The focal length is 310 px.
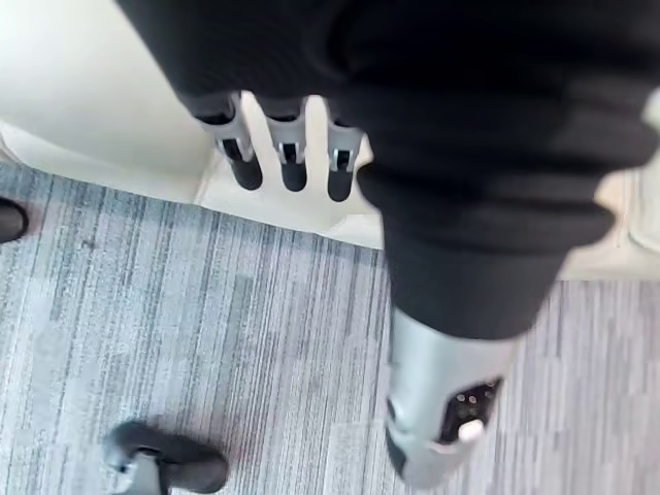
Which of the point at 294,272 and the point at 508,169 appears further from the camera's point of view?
the point at 294,272

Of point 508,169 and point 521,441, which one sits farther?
point 521,441

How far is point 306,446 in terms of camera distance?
589mm

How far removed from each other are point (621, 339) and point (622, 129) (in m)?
1.474

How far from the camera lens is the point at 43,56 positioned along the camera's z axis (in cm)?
17.9

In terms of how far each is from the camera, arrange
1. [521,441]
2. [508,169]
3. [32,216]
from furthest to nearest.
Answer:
[521,441] > [32,216] > [508,169]

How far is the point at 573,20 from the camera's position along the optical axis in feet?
0.166

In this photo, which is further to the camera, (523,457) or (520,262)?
(523,457)

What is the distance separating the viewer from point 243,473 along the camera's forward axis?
0.539 m

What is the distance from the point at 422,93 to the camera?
6.1 cm

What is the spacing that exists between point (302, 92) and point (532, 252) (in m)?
0.066

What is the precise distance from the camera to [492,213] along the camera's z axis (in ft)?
0.217

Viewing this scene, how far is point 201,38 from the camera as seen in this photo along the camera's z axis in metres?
0.067

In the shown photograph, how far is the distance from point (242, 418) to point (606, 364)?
3.984 feet

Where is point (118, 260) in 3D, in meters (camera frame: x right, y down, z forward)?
(-0.329, 0.005, 0.466)

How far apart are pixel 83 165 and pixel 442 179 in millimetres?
310

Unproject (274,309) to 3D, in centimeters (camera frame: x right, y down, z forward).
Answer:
(-11.6, 9.6, 56.4)

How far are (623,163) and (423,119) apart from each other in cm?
4.2

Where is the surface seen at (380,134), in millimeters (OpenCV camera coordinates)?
(9, -27, 70)

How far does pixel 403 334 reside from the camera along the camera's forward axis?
0.099 meters

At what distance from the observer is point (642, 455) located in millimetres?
1160

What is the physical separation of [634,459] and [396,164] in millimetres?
1708

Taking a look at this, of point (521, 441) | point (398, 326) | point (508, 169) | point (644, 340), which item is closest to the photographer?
point (508, 169)
